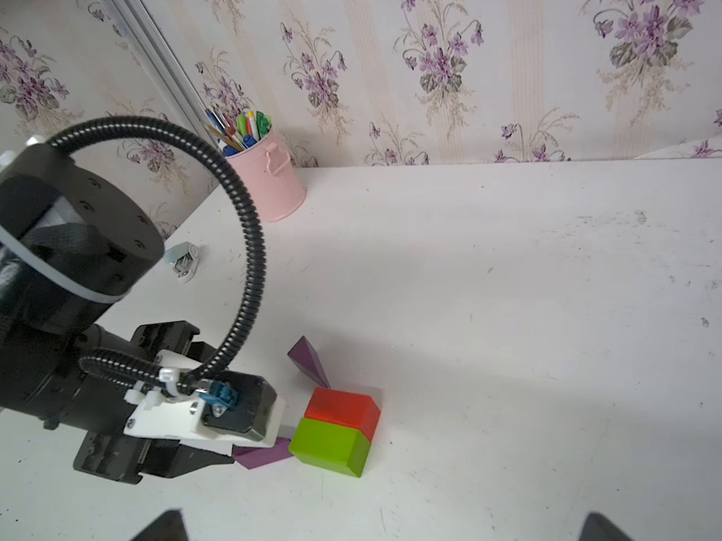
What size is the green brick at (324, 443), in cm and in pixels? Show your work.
Real span: about 6.5 cm
Edge pixels: (295, 435), (367, 456)
Span in pixels = sqrt((367 - 295)^2 + (456 - 435)^2) = 75 px
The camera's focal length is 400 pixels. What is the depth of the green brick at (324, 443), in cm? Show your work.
Depth = focal length * real span / span in pixels = 400 * 6.5 / 75 = 34.7 cm
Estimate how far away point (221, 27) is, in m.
0.651
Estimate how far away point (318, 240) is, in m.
0.579
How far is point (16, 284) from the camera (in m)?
0.180
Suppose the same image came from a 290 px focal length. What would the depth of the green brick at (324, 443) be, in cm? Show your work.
Depth = focal length * real span / span in pixels = 290 * 6.5 / 75 = 25.1 cm
